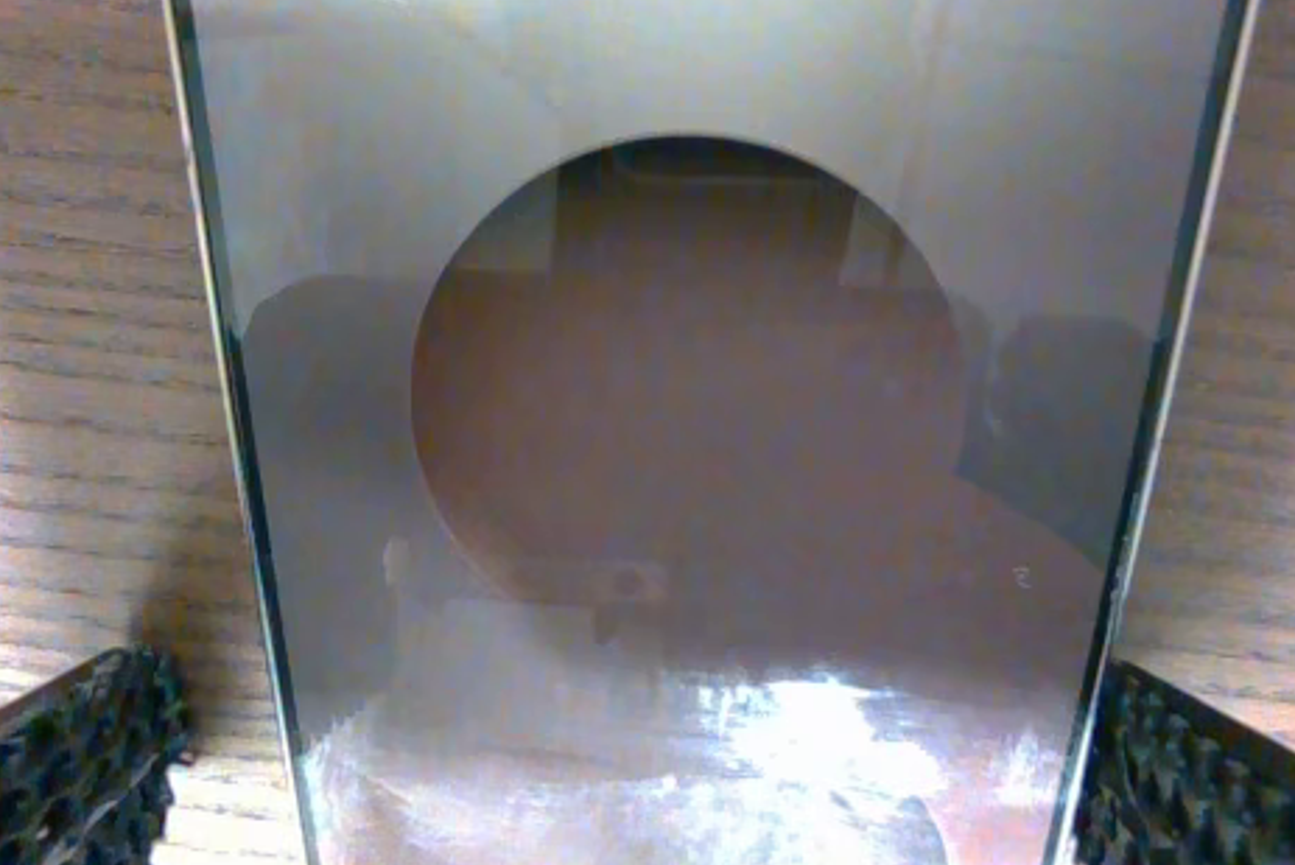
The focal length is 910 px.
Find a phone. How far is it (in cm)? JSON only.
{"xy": [706, 172], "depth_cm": 7.3}
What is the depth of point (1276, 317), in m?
0.08
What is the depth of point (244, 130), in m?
0.07
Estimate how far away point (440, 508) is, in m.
0.08
